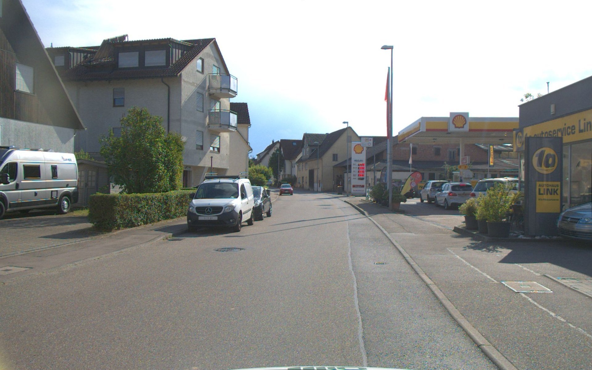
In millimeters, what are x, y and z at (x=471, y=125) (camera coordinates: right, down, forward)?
(10841, -3446, 31546)

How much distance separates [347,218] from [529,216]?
34.5 ft

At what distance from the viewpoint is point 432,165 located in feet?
241

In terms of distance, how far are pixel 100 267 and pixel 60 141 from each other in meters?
17.8

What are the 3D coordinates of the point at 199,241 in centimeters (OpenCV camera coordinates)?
(-282, 160, 1391)

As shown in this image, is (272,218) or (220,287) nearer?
(220,287)

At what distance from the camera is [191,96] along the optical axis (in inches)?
1445

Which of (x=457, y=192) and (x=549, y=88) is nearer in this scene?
(x=549, y=88)

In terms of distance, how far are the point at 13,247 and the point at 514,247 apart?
38.6ft

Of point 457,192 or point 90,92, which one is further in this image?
point 90,92

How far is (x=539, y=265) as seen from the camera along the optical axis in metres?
9.31

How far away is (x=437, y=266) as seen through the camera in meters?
9.34

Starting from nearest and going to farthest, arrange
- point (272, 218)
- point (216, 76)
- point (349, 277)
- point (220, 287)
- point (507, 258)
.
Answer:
point (220, 287) < point (349, 277) < point (507, 258) < point (272, 218) < point (216, 76)

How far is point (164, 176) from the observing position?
21102 mm

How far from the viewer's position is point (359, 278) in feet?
27.4

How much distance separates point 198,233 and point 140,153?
5.88 metres

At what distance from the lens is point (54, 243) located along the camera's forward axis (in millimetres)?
12612

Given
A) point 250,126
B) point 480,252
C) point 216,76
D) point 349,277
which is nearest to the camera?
point 349,277

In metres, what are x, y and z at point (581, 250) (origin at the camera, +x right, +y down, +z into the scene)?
(6.39, 1.48, 11.36)

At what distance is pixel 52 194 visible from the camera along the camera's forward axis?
20152mm

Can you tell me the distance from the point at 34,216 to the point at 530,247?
17927mm

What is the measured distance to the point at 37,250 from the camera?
10.9m

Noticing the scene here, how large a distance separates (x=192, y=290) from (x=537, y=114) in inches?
590
